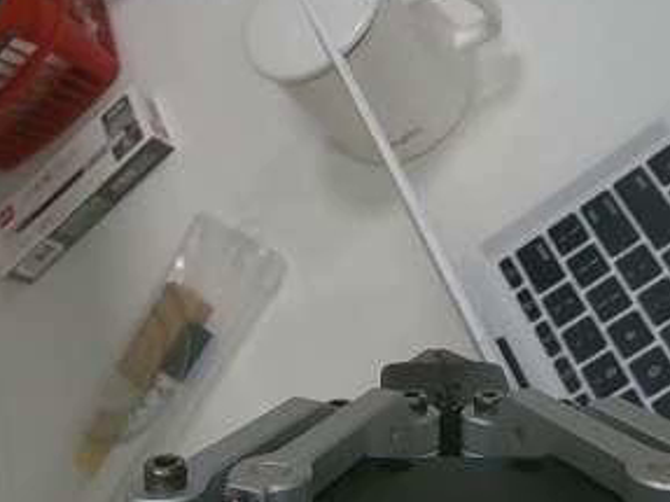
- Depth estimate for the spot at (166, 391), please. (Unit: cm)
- 52.6 centimetres.
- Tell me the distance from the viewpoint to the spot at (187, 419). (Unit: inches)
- 20.6 inches.
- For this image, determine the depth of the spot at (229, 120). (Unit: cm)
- 59.9 centimetres.
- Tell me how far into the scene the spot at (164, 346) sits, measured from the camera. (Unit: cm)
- 53.9 centimetres.
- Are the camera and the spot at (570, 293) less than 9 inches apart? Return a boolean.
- False
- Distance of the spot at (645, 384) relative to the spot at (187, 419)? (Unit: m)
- 0.258 metres.
